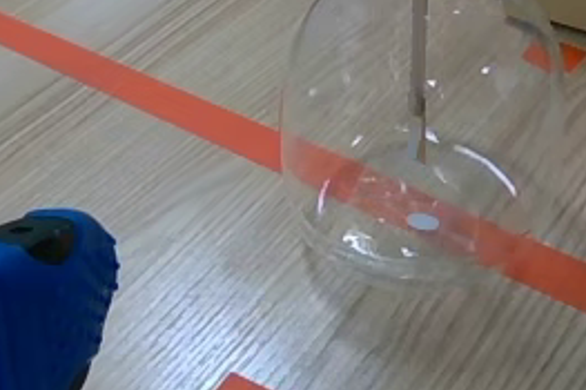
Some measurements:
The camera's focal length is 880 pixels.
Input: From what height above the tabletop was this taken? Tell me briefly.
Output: The camera is at 23.6 centimeters.
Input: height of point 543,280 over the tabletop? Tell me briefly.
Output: It's 0.0 centimeters up.
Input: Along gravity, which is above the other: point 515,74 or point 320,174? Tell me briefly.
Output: Point 515,74 is higher.
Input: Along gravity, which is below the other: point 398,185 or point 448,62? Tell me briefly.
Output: Point 398,185 is lower.
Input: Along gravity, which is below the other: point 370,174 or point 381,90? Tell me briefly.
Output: Point 370,174 is lower.
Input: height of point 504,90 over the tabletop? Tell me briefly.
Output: It's 7.2 centimeters up.
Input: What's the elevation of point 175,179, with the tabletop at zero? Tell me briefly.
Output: It's 0.0 centimeters up.
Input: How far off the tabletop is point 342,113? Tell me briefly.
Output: It's 7.2 centimeters up.
